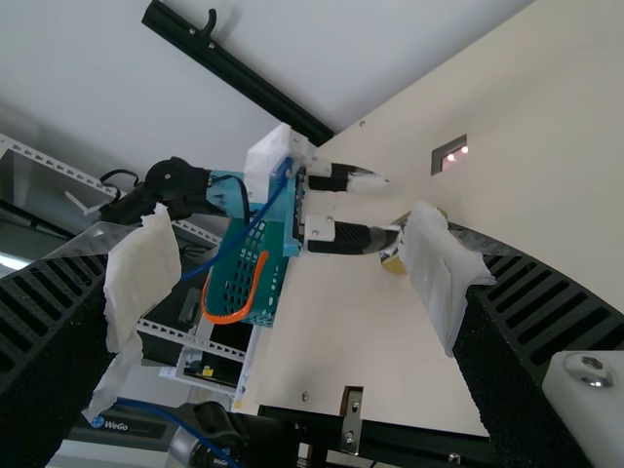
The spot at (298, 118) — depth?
approx. 35.4 inches

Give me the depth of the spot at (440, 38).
approx. 27.6 inches

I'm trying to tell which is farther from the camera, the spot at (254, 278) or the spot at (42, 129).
the spot at (42, 129)

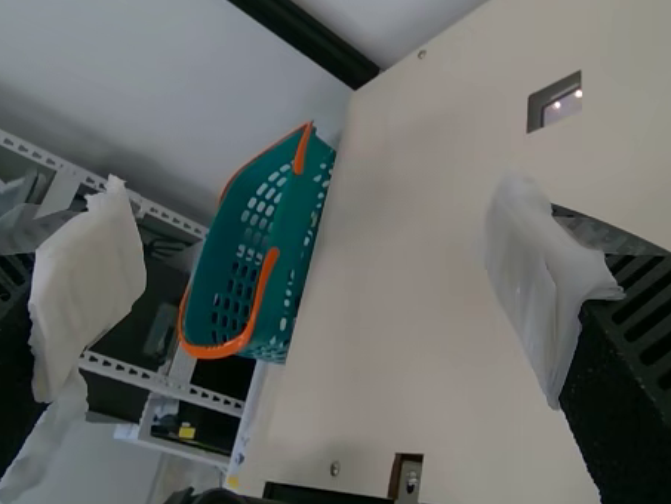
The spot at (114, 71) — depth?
approx. 44.5 inches

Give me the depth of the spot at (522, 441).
approx. 17.6 inches

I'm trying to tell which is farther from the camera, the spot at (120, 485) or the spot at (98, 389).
the spot at (120, 485)

